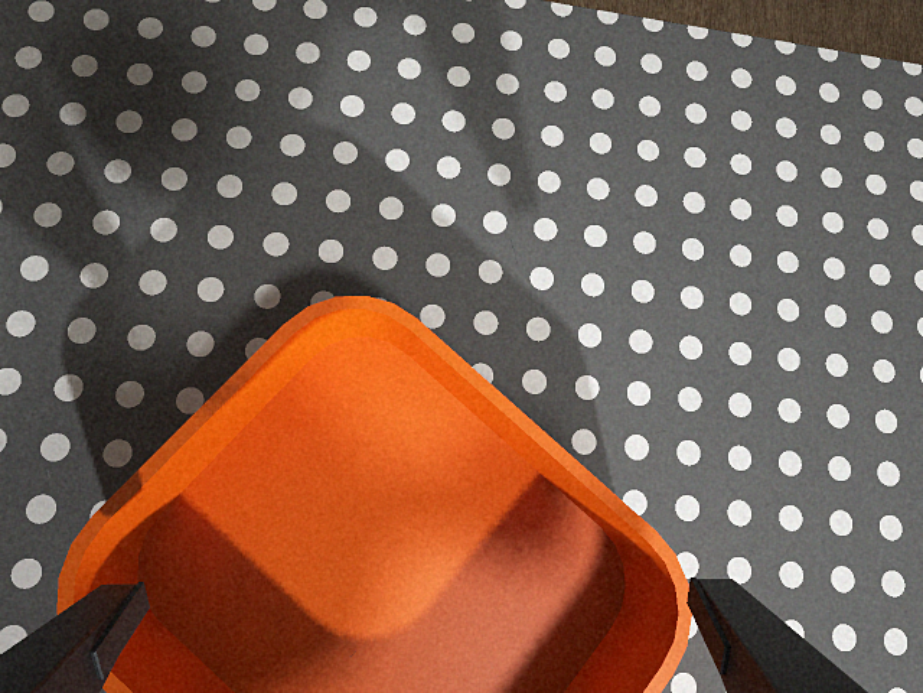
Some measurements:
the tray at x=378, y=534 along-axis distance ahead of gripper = 4.4 centimeters
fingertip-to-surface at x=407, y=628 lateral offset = 0.6 centimeters to the left
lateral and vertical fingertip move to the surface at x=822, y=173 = 12.9 centimeters to the right, 6.7 centimeters up
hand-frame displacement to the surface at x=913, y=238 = 15.9 centimeters to the right, 4.7 centimeters up, 11.2 centimeters forward
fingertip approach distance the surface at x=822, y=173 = 12.0 centimeters
